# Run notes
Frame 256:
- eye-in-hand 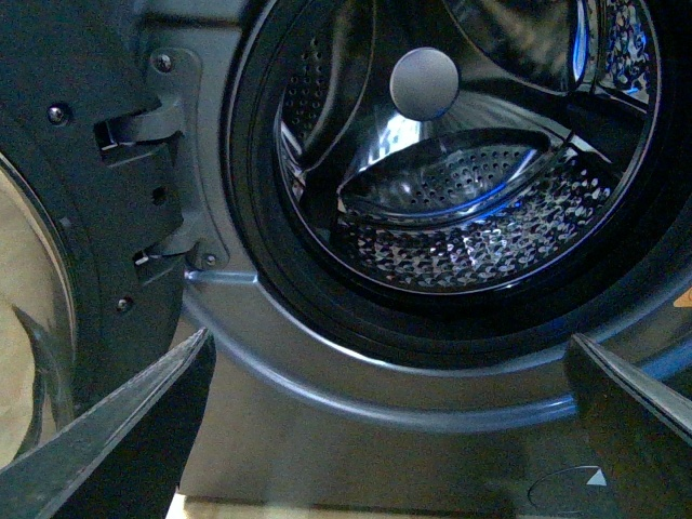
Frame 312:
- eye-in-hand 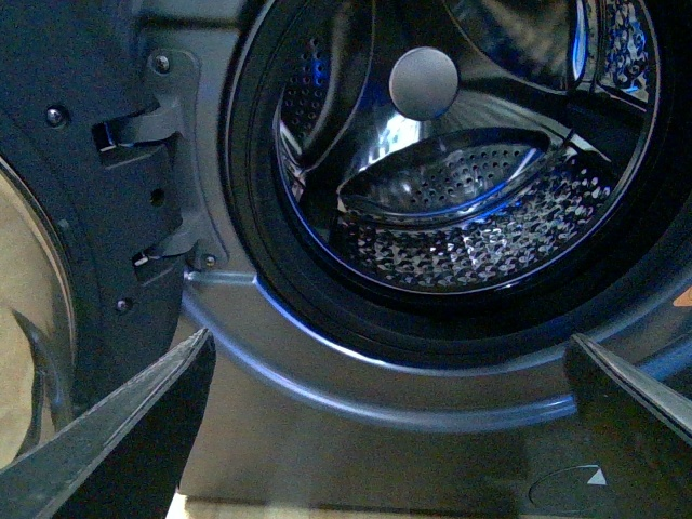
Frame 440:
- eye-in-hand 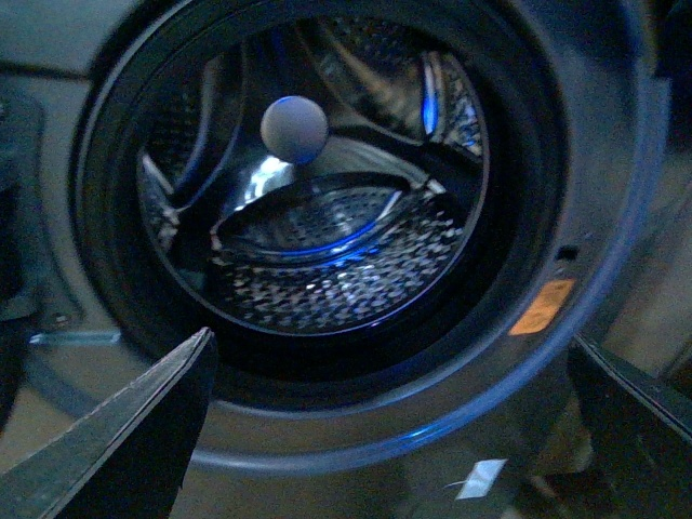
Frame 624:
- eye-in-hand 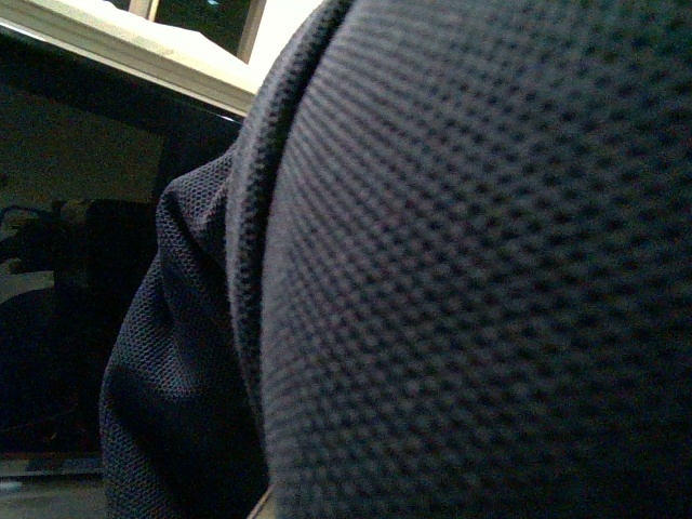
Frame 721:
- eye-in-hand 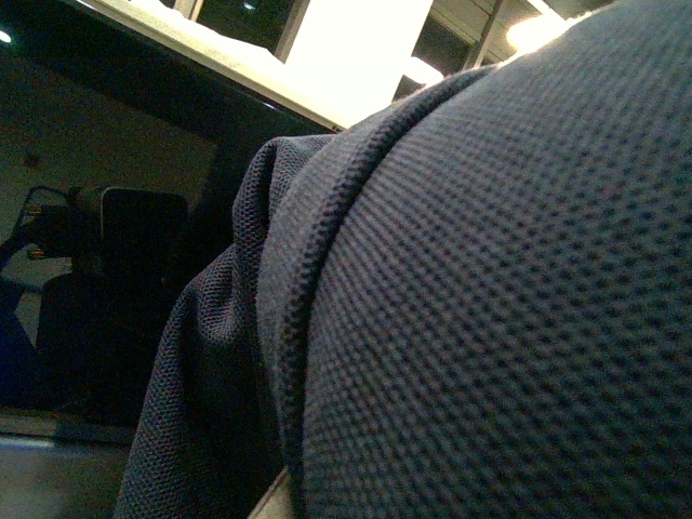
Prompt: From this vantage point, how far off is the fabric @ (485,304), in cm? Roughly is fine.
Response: 5 centimetres.

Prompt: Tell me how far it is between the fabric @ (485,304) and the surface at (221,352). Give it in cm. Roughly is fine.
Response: 6 centimetres.

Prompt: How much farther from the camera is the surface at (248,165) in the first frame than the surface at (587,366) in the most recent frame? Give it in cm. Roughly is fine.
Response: 26 centimetres.

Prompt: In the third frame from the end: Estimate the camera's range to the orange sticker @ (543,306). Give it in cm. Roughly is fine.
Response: 37 centimetres.

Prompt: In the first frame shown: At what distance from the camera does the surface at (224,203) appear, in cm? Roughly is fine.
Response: 31 centimetres.

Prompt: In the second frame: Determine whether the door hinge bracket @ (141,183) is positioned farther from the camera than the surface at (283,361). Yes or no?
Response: No.

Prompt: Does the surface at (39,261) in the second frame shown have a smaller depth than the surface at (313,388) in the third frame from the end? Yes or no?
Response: Yes.

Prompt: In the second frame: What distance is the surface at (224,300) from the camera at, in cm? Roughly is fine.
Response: 36 centimetres.

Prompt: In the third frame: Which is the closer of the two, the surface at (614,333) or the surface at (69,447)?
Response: The surface at (69,447).

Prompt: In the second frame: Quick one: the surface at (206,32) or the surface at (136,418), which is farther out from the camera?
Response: The surface at (206,32).

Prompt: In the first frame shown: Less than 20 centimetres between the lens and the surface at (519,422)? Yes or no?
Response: No.

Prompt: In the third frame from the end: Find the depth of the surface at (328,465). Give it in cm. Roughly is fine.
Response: 44 centimetres.

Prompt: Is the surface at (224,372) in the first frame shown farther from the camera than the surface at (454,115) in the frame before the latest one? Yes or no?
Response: Yes.

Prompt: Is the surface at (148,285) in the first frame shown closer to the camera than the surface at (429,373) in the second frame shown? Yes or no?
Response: Yes.

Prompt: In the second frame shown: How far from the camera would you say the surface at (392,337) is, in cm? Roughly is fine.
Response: 41 centimetres.

